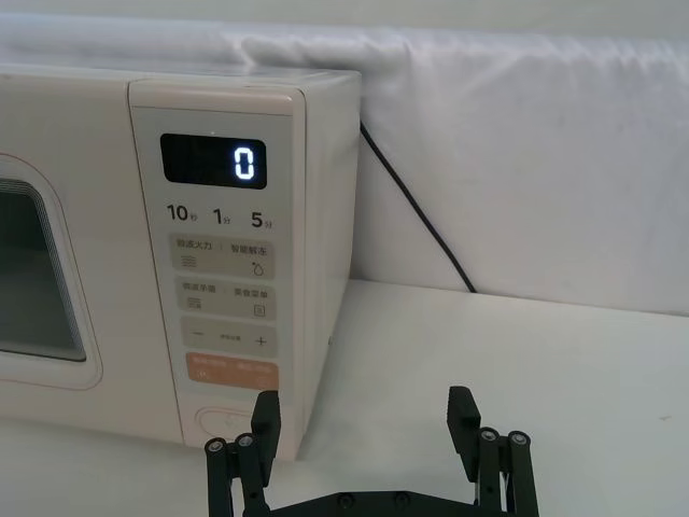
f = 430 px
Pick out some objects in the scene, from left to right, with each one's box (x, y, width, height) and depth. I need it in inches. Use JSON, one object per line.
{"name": "white microwave oven", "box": [0, 65, 361, 393], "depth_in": 9.0}
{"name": "white cloth", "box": [0, 15, 689, 298], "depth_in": 18.3}

